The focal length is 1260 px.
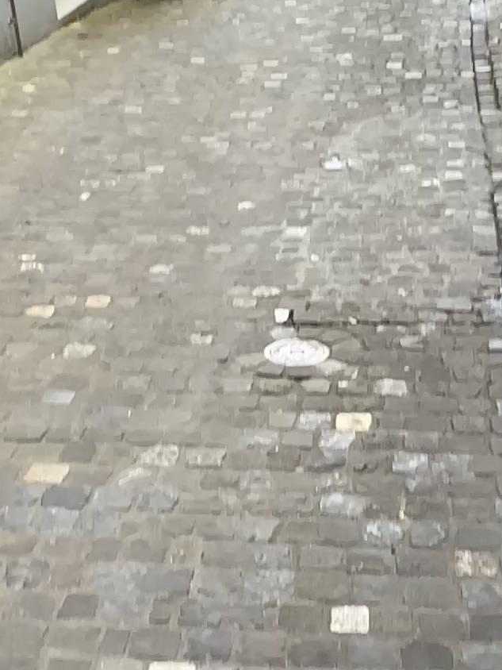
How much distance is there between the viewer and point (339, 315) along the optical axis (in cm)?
377

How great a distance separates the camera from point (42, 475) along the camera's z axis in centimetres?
299

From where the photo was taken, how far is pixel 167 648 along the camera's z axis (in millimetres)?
2374

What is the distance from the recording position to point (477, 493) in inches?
112

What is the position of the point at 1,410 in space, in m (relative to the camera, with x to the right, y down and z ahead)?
(-0.65, 0.20, 3.32)

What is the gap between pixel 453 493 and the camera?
9.37 feet

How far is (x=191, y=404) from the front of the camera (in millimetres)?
3293

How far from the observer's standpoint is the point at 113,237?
14.6ft

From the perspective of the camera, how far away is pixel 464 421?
3165 millimetres

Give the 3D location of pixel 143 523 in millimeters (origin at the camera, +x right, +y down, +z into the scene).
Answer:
(-237, 416, 2784)

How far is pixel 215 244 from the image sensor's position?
4.34 meters
